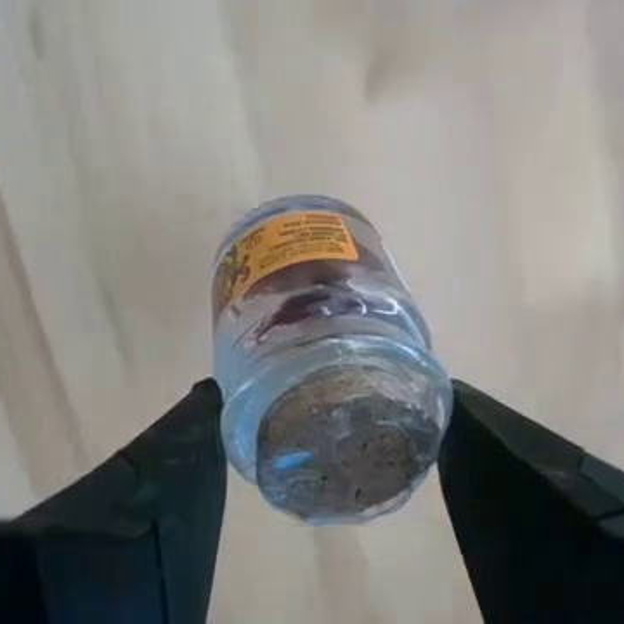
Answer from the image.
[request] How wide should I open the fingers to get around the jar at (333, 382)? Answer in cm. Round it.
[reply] 4
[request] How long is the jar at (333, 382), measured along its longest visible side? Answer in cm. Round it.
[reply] 6
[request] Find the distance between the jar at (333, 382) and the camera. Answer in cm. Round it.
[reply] 8
